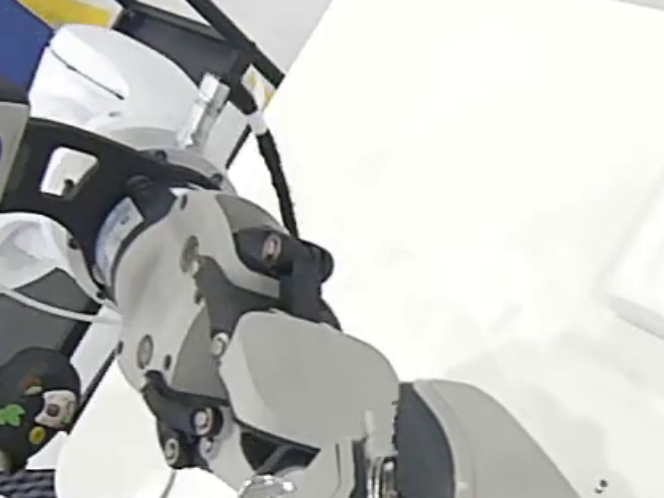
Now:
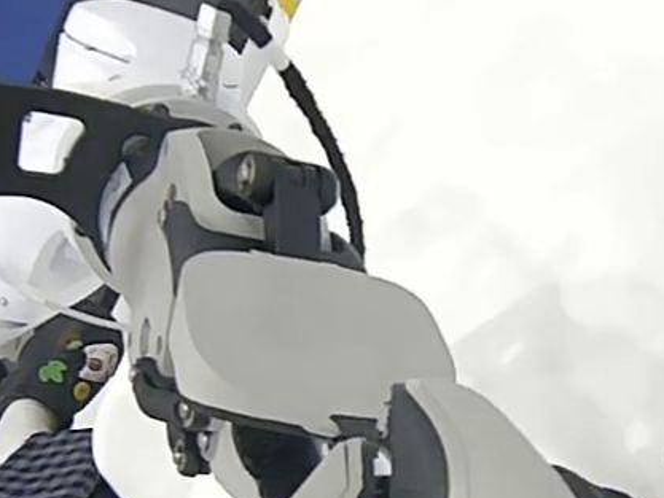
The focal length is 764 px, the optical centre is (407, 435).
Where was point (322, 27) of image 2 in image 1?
[295, 113]
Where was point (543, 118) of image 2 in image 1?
[489, 202]
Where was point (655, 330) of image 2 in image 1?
[582, 382]
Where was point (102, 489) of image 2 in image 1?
out of view
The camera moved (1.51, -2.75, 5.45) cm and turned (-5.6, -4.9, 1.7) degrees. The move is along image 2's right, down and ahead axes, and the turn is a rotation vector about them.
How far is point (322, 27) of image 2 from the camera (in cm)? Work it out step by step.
Same point in image 1: (295, 113)
Lens distortion: small
With the camera's turn undone = (295, 113) rotated by (5.6, 4.9, -1.7) degrees = (346, 27)
Shift in x = 346 - 322 = 24 px
Pixels from centre = 346 - 407 = -61 px
Depth = (focal length * move right - pixels from centre * move ahead) / shift = (764 * 1.51 - (-61) * 5.45) / 24 = (1153.64 - (-332.45)) / 24 = 1486.09 / 24 = 61.9 cm
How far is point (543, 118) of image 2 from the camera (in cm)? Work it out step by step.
Same point in image 1: (489, 202)
Lens distortion: small
With the camera's turn undone = (489, 202) rotated by (5.6, 4.9, -1.7) degrees = (552, 110)
Shift in x = 552 - 543 = 9 px, too small to triangulate
Estimated depth: about 48.4 cm
